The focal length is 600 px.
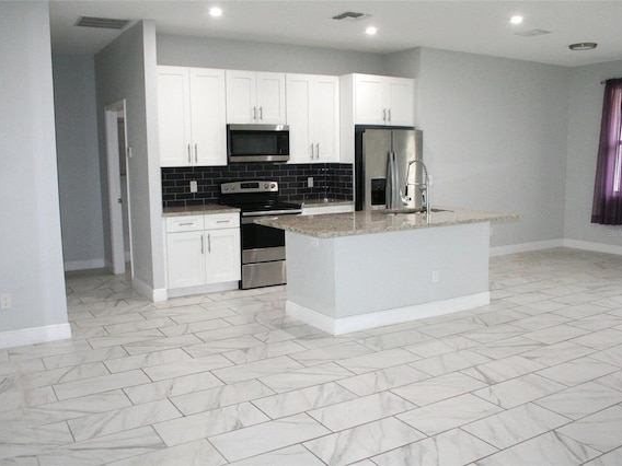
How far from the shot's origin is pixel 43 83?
4488mm

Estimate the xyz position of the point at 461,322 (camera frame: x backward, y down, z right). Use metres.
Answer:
(-5.14, 0.76, 1.29)

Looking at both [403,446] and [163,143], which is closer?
[403,446]

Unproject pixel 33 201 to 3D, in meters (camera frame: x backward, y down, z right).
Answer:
(-4.53, -0.24, -2.13)

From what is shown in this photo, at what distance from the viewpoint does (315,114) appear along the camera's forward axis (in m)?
6.87

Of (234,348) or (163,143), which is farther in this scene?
(163,143)

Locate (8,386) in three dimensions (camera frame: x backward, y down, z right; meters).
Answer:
(-3.76, 0.98, -1.93)

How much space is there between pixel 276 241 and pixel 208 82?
1.81 metres

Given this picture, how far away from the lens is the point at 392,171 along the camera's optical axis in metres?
6.90

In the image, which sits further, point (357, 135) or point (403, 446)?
point (357, 135)

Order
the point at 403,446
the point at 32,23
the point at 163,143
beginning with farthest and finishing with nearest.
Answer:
the point at 163,143 → the point at 32,23 → the point at 403,446

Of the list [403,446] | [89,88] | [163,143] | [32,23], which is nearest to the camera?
[403,446]

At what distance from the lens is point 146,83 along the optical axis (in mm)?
5676

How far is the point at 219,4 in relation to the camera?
5.07 metres

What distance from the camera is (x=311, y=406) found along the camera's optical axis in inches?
136

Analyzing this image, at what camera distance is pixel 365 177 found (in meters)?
6.79

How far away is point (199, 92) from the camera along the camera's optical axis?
240 inches

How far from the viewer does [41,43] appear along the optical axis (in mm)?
4457

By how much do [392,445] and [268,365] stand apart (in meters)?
1.32

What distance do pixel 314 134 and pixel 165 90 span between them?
1.81 metres

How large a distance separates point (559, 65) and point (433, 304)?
17.1 ft

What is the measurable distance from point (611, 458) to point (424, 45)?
536 centimetres

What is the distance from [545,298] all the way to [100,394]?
4.34 m
